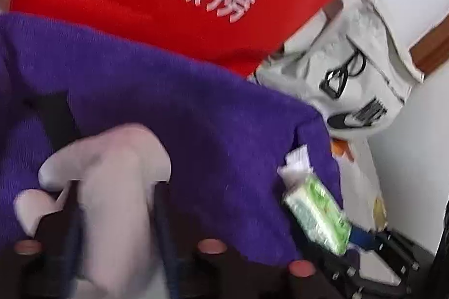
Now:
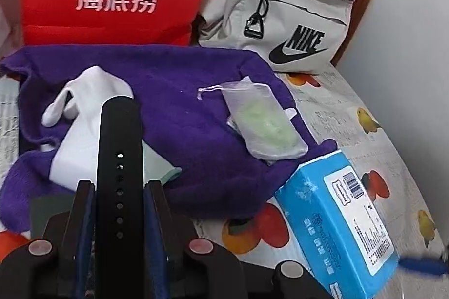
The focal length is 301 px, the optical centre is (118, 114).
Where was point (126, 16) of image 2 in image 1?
[193, 12]
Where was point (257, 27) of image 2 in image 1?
[337, 84]
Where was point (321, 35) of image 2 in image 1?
[384, 112]
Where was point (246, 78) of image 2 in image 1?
[304, 148]
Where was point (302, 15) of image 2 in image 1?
[381, 87]
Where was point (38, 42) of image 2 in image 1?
[33, 9]
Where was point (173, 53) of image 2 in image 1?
[234, 87]
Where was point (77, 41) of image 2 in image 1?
[99, 23]
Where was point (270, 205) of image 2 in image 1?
out of view
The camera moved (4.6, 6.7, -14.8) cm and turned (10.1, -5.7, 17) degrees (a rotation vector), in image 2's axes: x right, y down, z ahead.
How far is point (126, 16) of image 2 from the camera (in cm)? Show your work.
Same point in image 1: (193, 12)
Lens distortion: too large to triangulate
Depth by eye ~ 35.5 cm
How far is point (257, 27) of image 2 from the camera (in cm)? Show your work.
Same point in image 1: (337, 84)
Lens distortion: too large to triangulate
Depth by eye ~ 39.9 cm
